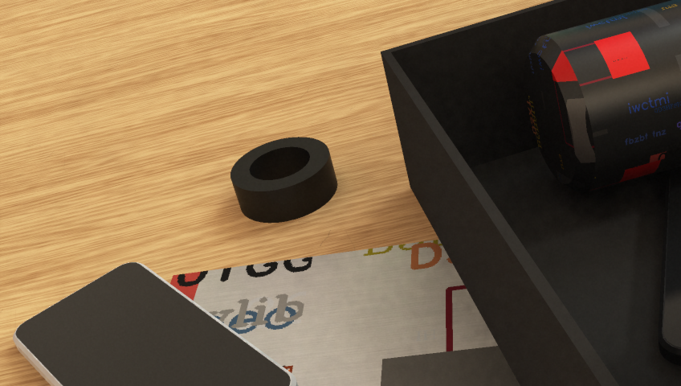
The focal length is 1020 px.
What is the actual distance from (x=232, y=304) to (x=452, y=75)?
14.8 cm

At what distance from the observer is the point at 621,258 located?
0.42 metres

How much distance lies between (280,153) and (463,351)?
0.593 ft

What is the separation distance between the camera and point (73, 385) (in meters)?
0.42

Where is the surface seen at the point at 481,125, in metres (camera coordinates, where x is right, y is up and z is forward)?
(0.069, 0.033, 0.496)

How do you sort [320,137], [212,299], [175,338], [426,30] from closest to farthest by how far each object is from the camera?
[175,338], [212,299], [320,137], [426,30]

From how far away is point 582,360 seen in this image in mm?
274

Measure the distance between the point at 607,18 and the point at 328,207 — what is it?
16.4 cm

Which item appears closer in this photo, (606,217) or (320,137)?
(606,217)

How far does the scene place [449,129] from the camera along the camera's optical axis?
0.49m

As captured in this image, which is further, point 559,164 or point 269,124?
point 269,124

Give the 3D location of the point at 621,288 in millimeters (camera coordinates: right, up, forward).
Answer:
(112, -38, 404)

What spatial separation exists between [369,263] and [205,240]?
0.10 m

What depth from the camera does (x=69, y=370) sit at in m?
0.43

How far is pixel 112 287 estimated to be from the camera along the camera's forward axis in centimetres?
47.7

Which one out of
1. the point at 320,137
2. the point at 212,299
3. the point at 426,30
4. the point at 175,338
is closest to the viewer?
the point at 175,338

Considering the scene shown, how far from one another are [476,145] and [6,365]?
24.4cm

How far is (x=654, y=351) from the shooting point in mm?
370

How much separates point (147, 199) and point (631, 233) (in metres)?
0.26

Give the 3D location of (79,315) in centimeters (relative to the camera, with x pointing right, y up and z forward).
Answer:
(-11.9, -5.6, 46.3)

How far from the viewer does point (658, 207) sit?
44.4 cm

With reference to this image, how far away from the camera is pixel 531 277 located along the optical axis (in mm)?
306
